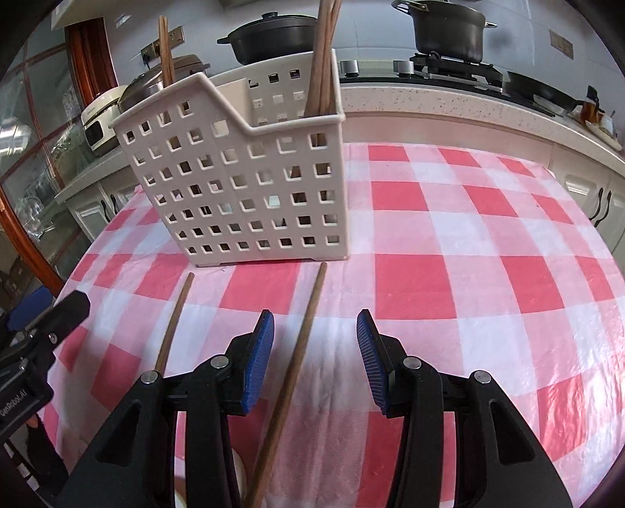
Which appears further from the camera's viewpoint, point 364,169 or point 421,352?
point 364,169

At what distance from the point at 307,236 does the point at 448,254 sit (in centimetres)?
11.3

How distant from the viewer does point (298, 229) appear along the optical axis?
0.534 ft

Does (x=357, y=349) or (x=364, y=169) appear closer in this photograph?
(x=357, y=349)

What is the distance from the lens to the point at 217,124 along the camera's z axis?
0.366ft

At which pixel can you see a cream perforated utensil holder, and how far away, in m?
(242, 183), 0.139 m

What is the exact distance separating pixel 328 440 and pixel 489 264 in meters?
0.172

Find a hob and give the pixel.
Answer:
[457, 70]

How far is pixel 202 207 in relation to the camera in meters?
0.157

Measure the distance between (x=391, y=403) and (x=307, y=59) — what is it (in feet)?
0.691

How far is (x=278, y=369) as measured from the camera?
0.133m

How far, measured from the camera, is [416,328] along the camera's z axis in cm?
13.7

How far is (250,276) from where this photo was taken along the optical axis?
0.188 meters

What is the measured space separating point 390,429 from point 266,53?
2.204 ft

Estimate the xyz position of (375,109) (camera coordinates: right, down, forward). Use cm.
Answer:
(8.9, -21.6, 29.4)

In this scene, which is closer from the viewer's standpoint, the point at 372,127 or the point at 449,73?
the point at 372,127

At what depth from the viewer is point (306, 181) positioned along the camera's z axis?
0.135m

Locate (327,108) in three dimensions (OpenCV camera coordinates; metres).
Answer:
(0.009, -0.100, 0.138)

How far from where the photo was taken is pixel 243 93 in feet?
0.480
